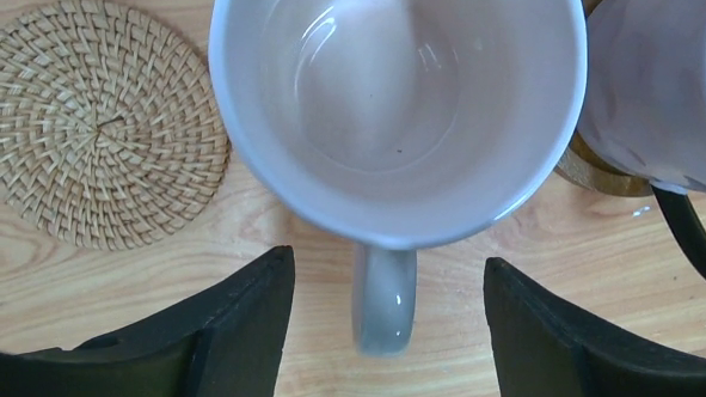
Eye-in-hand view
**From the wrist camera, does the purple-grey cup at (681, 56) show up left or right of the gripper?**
Pretty sure it's right.

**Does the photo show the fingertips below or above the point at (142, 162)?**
In the photo, the fingertips are below the point at (142, 162).

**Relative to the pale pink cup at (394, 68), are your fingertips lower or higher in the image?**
In the image, the fingertips appear lower than the pale pink cup at (394, 68).

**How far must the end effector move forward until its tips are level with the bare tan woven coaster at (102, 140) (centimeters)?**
Roughly 5.6 cm ahead of the tips.

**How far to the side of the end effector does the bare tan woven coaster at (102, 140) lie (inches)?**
My estimate is 4.6 in to the left.

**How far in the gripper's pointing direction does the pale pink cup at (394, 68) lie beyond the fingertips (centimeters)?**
8.5 cm or so.

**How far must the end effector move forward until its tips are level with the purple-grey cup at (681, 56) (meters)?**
0.029 m from the fingertips.

